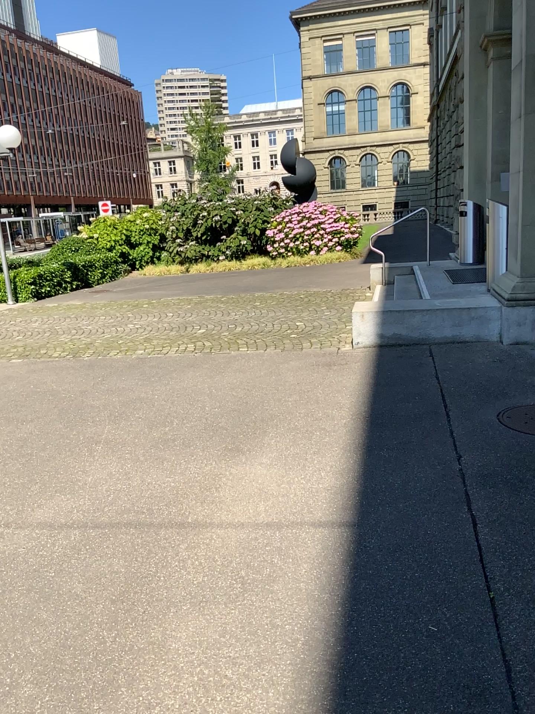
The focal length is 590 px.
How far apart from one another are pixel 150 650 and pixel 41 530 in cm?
119

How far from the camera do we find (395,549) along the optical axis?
2.66 meters

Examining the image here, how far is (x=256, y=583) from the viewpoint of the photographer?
252 cm

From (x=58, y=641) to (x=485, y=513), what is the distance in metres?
1.99

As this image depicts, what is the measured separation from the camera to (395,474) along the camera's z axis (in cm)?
339

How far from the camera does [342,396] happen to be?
4809 mm

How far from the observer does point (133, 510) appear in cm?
321

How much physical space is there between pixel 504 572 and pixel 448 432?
153 cm

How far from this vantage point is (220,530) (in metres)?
2.98

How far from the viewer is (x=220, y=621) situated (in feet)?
7.52

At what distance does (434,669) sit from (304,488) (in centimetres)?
144

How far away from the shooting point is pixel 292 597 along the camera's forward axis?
2.40 m

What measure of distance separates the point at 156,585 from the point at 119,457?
150cm

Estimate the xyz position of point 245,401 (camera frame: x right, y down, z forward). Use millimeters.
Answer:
(-175, 435, 4918)

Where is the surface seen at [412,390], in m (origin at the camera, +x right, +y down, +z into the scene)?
(1.18, 0.33, 4.78)

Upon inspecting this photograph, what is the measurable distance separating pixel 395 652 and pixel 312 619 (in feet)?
1.13

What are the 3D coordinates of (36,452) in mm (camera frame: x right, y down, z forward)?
(-1586, 707, 4086)

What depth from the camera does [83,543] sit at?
2.92 m
